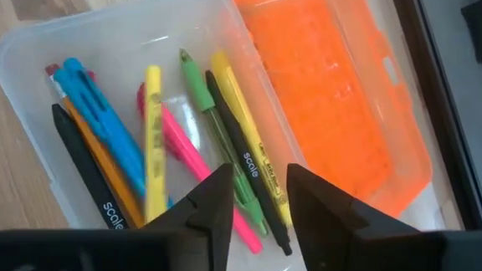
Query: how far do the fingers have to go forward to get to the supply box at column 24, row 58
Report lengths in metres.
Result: 0.038 m.
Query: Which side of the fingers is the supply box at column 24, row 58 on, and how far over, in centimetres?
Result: Left: 11.3 cm.
